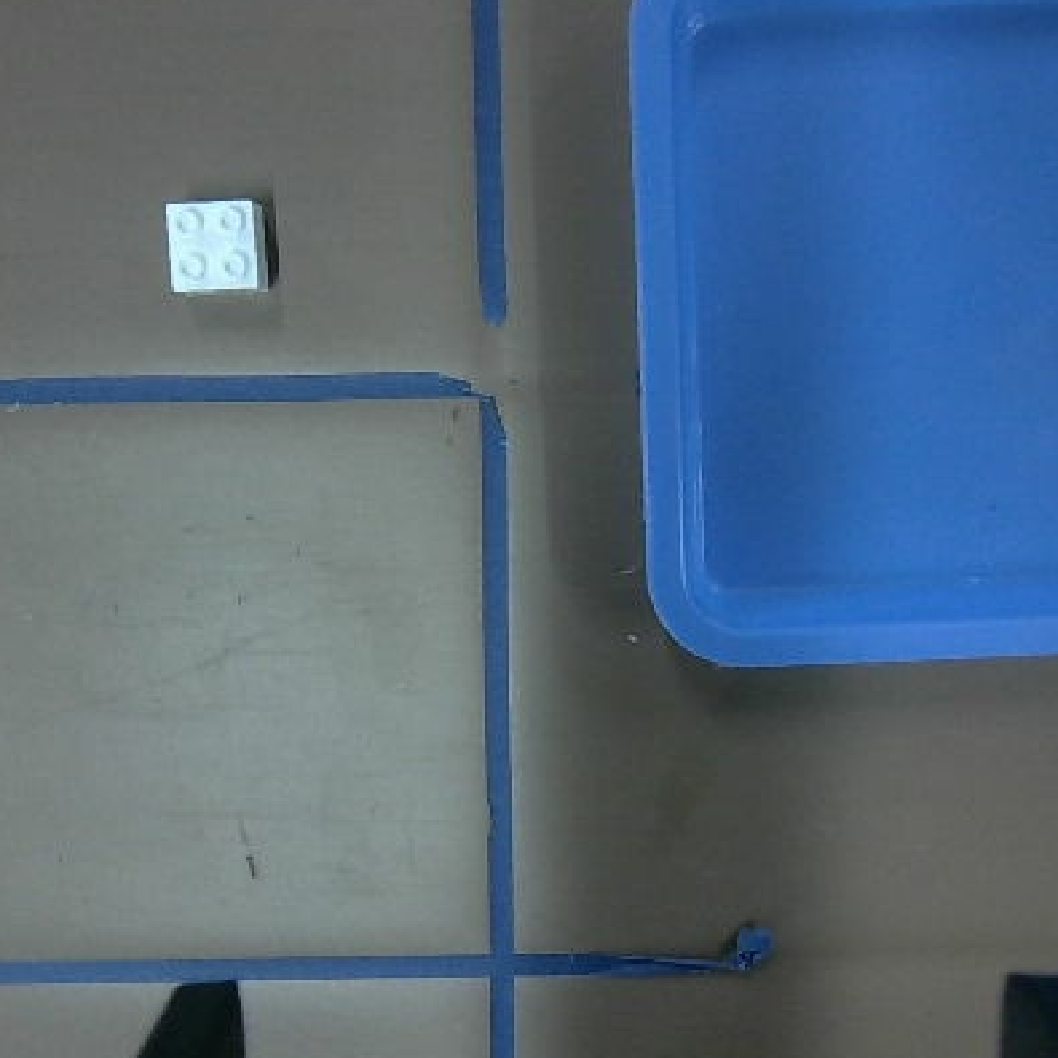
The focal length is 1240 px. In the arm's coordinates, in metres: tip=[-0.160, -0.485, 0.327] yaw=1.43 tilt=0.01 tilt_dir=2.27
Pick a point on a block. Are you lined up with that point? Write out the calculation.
Block: at (218, 253)
Going straight down, the gripper lands at: (563, 601)
Error right in the picture ≈ -0.128 m
Error up in the picture ≈ 0.137 m
Picture right, in the arm's axes = (cos(yaw), sin(yaw)) = (cos(1.43), sin(1.43)) = (0.140, 0.990)
Picture up, in the arm's axes = (-sin(yaw), cos(yaw)) = (-0.990, 0.140)
Move = error right × picture right + error up × picture up = -0.128 × (0.140, 0.990) + 0.137 × (-0.990, 0.140) = (-0.154, -0.108) m
New position = tip + move = (-0.160, -0.485) + (-0.154, -0.108) = (-0.314, -0.593) m
Distance to move = √((-0.154)² + (-0.108)²) = 0.188 m
Lined up (within 0.02 m)? 0.188 ≥ 0.02, so no
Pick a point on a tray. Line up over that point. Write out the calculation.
Tray: at (1011, 186)
Going straight down, the gripper lands at: (563, 601)
Error right in the picture ≈ 0.171 m
Error up in the picture ≈ 0.157 m
Picture right, in the arm's axes = (cos(yaw), sin(yaw)) = (cos(1.43), sin(1.43)) = (0.140, 0.990)
Picture up, in the arm's axes = (-sin(yaw), cos(yaw)) = (-0.990, 0.140)
Move = error right × picture right + error up × picture up = 0.171 × (0.140, 0.990) + 0.157 × (-0.990, 0.140) = (-0.131, 0.191) m
New position = tip + move = (-0.160, -0.485) + (-0.131, 0.191) = (-0.291, -0.294) m
Distance to move = √((-0.131)² + 0.191²) = 0.232 m
Lined up to begin with (within 0.02 m)? 0.232 ≥ 0.02, so no
